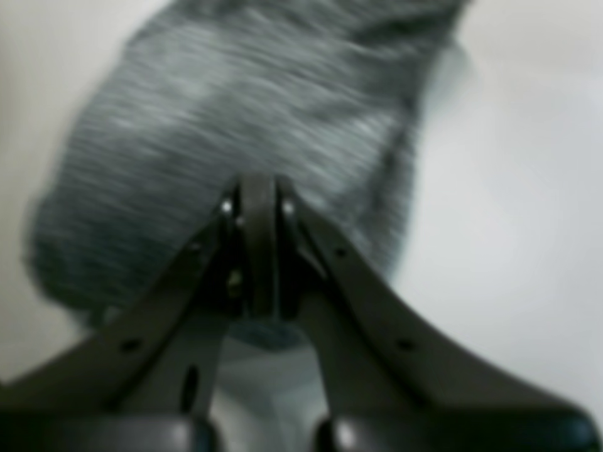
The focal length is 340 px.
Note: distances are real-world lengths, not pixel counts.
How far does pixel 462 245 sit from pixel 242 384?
0.135 meters

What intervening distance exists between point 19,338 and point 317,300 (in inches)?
6.70

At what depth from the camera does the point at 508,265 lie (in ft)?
0.630

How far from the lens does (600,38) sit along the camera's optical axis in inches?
9.18

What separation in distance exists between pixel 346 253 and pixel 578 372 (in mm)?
172

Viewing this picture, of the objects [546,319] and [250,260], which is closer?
[250,260]

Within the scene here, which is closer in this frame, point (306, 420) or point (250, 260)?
point (250, 260)

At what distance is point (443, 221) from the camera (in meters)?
0.194

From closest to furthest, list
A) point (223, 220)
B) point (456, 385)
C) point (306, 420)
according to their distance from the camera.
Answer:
point (456, 385) < point (223, 220) < point (306, 420)

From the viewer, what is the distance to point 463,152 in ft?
0.672

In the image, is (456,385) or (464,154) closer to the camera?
(456,385)

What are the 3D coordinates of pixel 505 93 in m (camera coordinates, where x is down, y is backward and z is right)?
(-0.079, -0.217, 0.121)

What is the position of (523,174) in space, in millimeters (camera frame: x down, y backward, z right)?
(-29, -205, 124)

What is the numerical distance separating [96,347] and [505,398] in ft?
0.204

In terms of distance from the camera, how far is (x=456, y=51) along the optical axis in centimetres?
22.2

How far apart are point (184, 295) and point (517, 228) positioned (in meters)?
0.191

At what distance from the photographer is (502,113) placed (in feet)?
0.700

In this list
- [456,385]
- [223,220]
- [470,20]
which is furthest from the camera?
[470,20]

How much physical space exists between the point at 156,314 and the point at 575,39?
0.965 feet

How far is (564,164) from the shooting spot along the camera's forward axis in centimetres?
20.9

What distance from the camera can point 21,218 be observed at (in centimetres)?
17.5

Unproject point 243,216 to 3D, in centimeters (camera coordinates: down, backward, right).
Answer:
(-0.3, -9.8, -1.7)

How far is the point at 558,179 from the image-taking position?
206 millimetres
